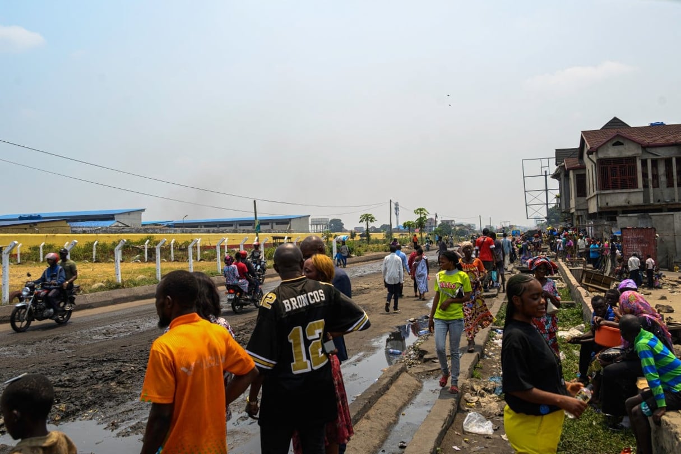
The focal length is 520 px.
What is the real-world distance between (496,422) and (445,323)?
125 cm

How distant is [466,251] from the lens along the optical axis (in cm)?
873

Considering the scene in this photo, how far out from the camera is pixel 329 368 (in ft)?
11.0

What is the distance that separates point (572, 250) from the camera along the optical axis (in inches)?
1121

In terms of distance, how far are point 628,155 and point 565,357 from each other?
1018 inches

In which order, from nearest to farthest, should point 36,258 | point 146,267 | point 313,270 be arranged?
point 313,270 < point 146,267 < point 36,258

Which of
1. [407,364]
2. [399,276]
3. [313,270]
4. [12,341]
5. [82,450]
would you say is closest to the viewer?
[313,270]

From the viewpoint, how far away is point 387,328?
11250 mm

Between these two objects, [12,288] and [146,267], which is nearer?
[12,288]

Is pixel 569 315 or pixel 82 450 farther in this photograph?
pixel 569 315

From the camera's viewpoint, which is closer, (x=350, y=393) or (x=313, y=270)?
(x=313, y=270)

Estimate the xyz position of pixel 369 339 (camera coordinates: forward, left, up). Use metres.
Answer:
(10.23, -0.57, -2.24)

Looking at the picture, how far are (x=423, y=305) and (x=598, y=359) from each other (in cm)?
892

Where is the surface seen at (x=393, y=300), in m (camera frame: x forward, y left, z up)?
(14.20, -1.47, -2.01)

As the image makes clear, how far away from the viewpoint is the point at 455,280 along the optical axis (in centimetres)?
635

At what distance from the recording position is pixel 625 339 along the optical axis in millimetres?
4844

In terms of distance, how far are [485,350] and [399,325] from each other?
2.90 m

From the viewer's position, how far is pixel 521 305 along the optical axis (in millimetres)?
3158

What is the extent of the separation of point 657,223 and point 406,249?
33.0 meters

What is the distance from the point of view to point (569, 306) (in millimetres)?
12758

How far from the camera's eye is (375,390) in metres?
6.47

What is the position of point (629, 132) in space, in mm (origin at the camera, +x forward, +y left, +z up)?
(31344, -17545, 5740)

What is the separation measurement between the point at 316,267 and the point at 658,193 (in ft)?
101
